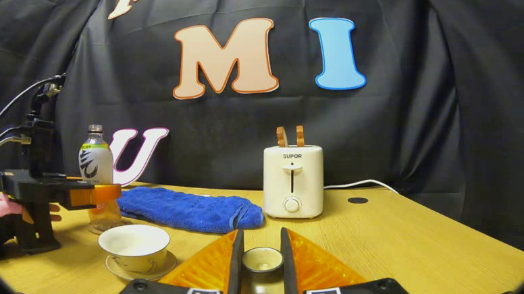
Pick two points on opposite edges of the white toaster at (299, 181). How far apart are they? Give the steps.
Actual size ≈ 12.5 cm
Opposite edges: (263, 181), (323, 181)
Size in the image = 323 - 263 = 60 px
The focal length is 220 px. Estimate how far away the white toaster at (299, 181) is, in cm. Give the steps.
Distance = focal length · actual size / size in the image = 220 · 12.5 / 60 = 45.8 cm
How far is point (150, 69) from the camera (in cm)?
77.7
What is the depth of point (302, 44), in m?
0.662
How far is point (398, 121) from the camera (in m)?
0.609
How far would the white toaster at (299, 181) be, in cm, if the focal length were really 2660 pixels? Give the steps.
Distance = focal length · actual size / size in the image = 2660 · 12.5 / 60 = 554.2 cm
